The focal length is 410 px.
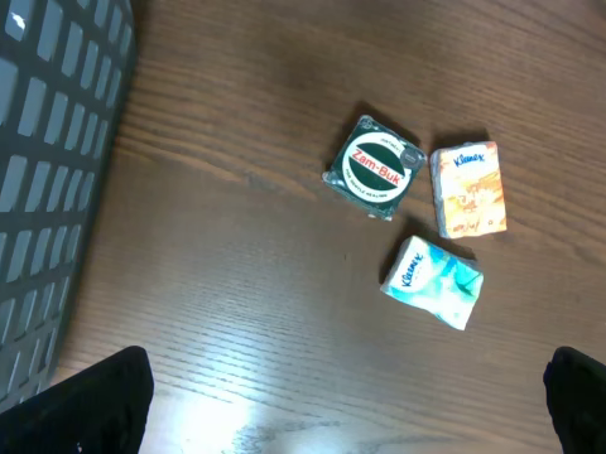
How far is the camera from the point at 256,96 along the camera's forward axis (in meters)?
0.340

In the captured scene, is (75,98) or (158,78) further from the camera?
(158,78)

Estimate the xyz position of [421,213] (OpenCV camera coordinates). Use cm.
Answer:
(10.2, -1.1, 34.6)

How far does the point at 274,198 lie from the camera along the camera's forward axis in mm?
341

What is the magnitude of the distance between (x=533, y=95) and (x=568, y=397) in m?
0.346

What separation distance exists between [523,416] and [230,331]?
0.273m

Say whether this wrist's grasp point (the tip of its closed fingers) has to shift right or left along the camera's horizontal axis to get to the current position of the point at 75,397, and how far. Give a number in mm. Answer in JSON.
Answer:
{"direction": "left", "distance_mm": 50}

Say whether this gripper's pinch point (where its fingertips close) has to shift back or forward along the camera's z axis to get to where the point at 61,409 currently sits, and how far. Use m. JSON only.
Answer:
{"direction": "back", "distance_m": 0.019}

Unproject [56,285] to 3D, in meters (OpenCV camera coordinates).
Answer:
(-0.158, 0.038, 0.280)

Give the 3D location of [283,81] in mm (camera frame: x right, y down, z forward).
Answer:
(-15, -120, 341)

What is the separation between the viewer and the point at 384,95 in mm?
343

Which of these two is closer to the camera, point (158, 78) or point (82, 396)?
point (82, 396)

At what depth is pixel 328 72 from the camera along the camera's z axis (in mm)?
342

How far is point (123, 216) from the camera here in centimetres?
33.8

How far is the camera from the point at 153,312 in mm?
339

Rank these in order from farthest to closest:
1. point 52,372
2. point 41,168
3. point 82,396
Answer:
point 52,372, point 41,168, point 82,396

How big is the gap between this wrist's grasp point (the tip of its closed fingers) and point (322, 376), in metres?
0.266

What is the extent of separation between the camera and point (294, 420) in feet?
1.129

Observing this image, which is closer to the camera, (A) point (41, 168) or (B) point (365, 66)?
(A) point (41, 168)

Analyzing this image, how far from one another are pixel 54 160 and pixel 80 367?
184 mm

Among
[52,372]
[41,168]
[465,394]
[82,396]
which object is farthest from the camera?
[465,394]

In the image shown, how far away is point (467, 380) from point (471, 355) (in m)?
0.023

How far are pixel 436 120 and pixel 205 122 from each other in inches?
7.62

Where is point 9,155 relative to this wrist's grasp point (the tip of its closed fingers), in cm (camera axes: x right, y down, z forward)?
(-13.5, -6.5, 9.5)

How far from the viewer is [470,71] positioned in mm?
346

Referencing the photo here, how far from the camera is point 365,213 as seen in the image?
13.54 inches

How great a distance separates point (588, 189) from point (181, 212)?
0.360 meters
